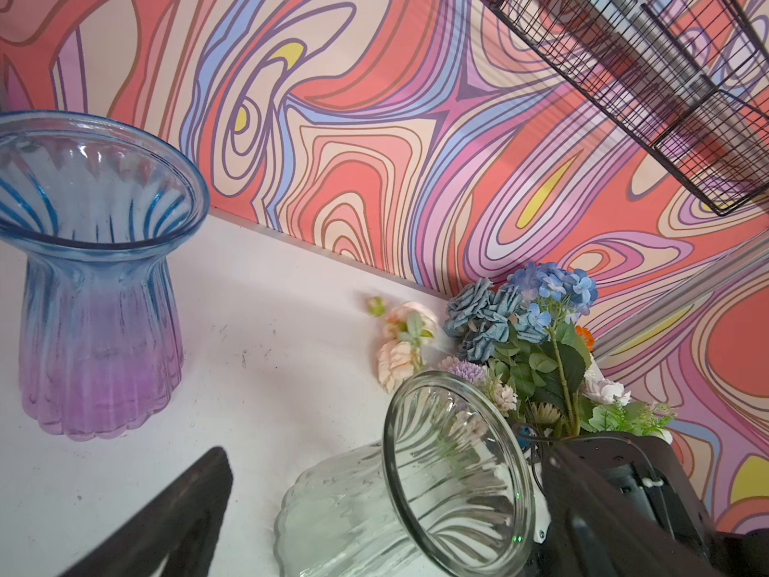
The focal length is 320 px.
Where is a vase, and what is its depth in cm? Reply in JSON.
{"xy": [74, 185], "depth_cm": 18.6}
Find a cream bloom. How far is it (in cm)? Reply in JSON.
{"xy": [394, 355], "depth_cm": 45.4}
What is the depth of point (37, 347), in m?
0.202
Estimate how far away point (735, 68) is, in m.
0.428
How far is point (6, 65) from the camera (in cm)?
37.3
